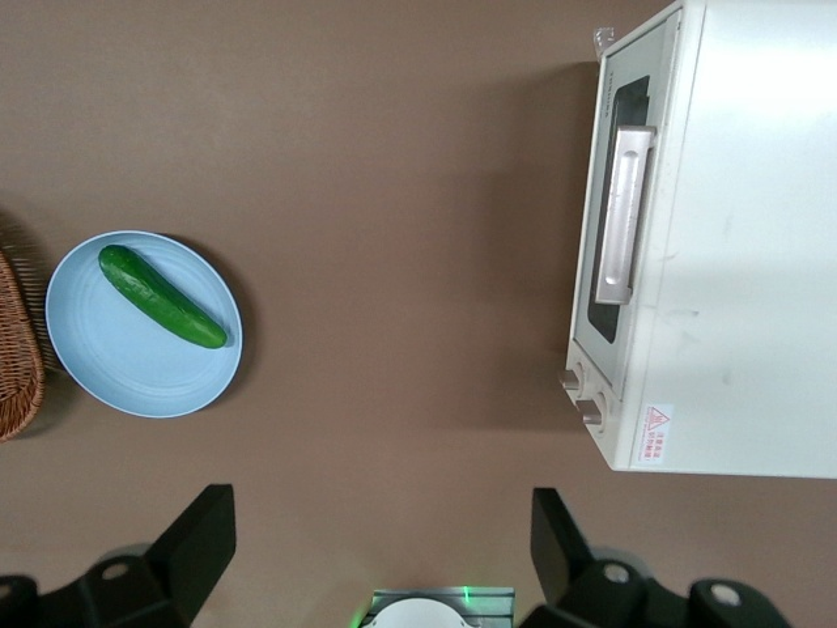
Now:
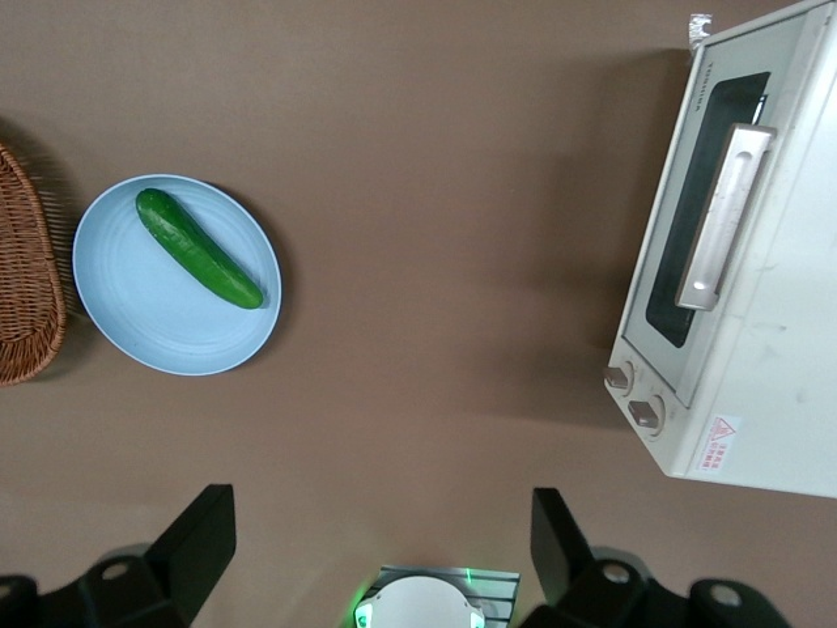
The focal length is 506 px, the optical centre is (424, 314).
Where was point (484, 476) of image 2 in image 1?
[464, 491]
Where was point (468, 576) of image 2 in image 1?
[465, 594]
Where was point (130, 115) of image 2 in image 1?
[88, 180]
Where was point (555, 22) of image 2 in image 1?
[467, 51]
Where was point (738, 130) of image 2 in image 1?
[620, 131]
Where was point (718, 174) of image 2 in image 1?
[611, 174]
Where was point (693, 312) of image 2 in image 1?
[618, 307]
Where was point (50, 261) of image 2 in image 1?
[25, 321]
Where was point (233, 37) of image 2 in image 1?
[173, 99]
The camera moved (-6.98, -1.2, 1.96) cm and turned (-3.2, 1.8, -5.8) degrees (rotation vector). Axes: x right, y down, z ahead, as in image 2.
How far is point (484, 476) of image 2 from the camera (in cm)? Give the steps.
In image 1: (464, 491)
Lens distortion: small
Corrected for the turn = (464, 491) rotated by (3.2, -1.8, 5.8) degrees = (431, 462)
Parallax in x = 431 − 484 = -53 px
Pixels from centre = 431 − 424 = 7 px
Depth = (focal length × move right − pixels from centre × move ahead) / parallax = (506 × (-6.98) − 7 × 1.96) / (-53) = (-3531.88 − 13.72) / (-53) = -3545.6 / (-53) = 66.9 cm
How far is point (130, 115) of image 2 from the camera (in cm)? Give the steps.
In image 1: (88, 180)
Lens distortion: small
Corrected for the turn = (88, 180) rotated by (3.2, -1.8, 5.8) degrees = (75, 110)
Parallax in x = 75 − 130 = -55 px
Pixels from centre = 75 − 424 = -349 px
Depth = (focal length × move right − pixels from centre × move ahead) / parallax = (506 × (-6.98) − (-349) × 1.96) / (-55) = (-3531.88 − (-684.04)) / (-55) = -2847.84 / (-55) = 51.8 cm
